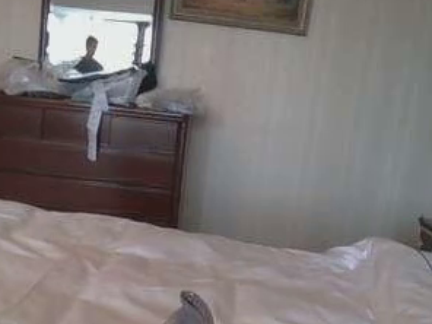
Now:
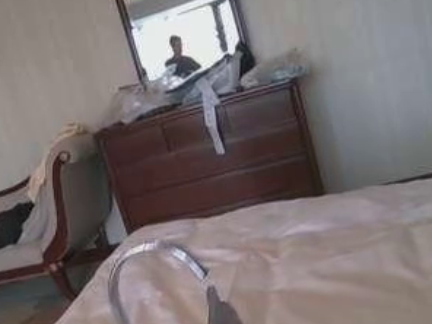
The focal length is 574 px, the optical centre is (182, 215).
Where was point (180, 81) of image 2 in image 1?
[78, 75]
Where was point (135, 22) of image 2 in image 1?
[57, 7]
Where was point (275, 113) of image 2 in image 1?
[157, 140]
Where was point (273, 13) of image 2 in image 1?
[189, 49]
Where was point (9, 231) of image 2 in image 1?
out of view
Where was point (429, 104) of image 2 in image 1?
[296, 187]
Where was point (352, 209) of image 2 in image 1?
[190, 249]
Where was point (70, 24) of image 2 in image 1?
out of view
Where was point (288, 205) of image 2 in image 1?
[132, 224]
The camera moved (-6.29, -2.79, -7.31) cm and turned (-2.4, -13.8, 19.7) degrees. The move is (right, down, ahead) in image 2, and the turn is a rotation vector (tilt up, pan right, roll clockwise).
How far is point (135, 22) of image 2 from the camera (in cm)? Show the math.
Same point in image 1: (57, 7)
Lens distortion: small
Without the rotation = (57, 7) rotated by (2.4, 13.8, -19.7) degrees = (129, 18)
Parallax in x = 129 - 135 = -6 px, too small to triangulate
Estimated depth ≈ 350.0 cm
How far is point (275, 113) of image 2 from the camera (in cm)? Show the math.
Same point in image 1: (157, 140)
Lens distortion: small
Without the rotation = (157, 140) rotated by (2.4, 13.8, -19.7) degrees = (265, 104)
Parallax in x = 265 - 275 = -10 px
Pixels from centre = 265 - 182 = 83 px
Depth = (focal length * move right - pixels from centre * move ahead) / parallax = (574 * (-6.29) - 83 * (-7.31)) / (-10) = (-3610.46 - (-606.73)) / (-10) = -3003.73 / (-10) = 300.4 cm
